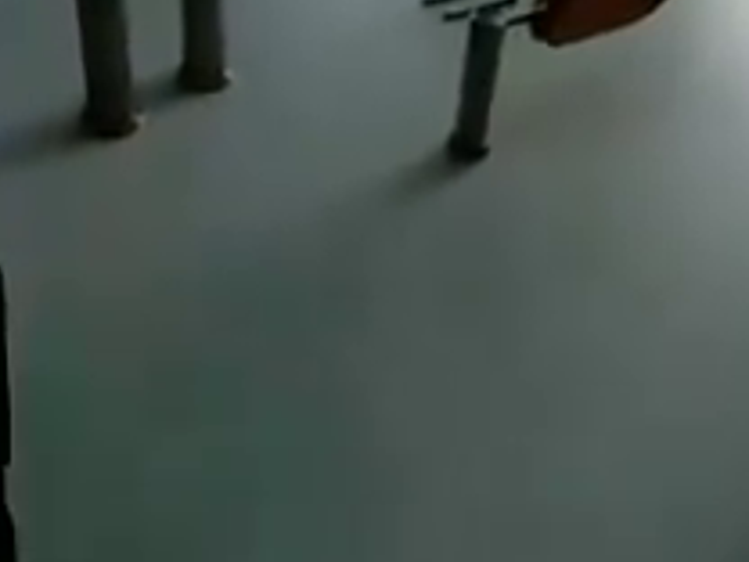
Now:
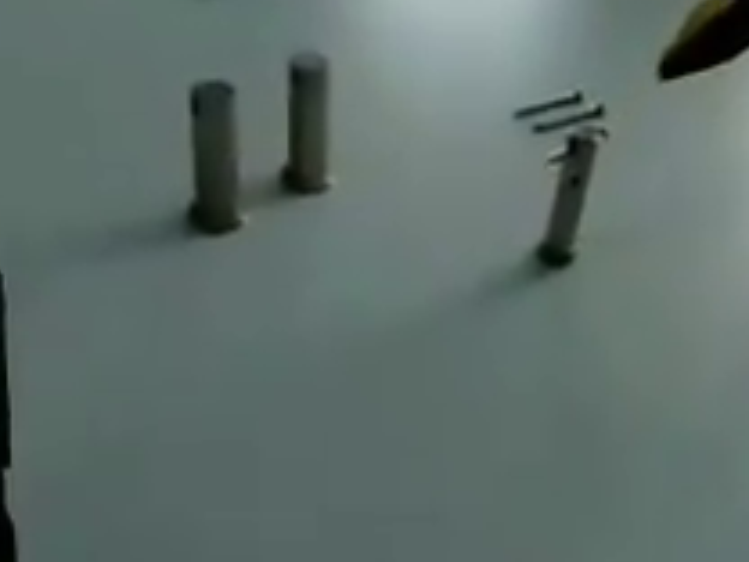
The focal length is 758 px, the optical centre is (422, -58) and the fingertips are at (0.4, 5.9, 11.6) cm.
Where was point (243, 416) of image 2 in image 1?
[142, 332]
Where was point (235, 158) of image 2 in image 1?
[127, 56]
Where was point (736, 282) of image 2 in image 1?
[655, 177]
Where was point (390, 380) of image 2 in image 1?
[295, 286]
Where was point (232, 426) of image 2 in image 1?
[131, 344]
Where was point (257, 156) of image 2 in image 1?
[151, 55]
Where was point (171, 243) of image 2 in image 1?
[65, 148]
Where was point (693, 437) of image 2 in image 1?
[618, 343]
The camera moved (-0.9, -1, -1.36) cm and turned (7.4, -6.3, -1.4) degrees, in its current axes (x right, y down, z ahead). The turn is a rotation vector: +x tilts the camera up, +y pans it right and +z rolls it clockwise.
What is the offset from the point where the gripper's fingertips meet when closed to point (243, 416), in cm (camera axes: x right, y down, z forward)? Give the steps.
In image 1: (142, 332)
Lens distortion: too large to triangulate
Estimated depth ≈ 20.9 cm
Right of the camera ≈ -5.9 cm
Down from the camera ≈ 15.6 cm
From the fingertips = (right, down, depth) − fingertips = (-5.9, 15.6, 20.9) − (0.4, 5.9, 11.6) = (-6.3, 9.7, 9.3) cm
Would the fingertips close on that exact spot? no
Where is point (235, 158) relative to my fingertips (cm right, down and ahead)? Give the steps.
In image 1: (127, 56)
Lens distortion: too large to triangulate
Estimated depth ≈ 30.3 cm
Right of the camera ≈ -7.9 cm
Down from the camera ≈ 9.1 cm
From the fingertips = (right, down, depth) − fingertips = (-7.9, 9.1, 30.3) − (0.4, 5.9, 11.6) = (-8.3, 3.2, 18.7) cm
Would the fingertips close on that exact spot? no
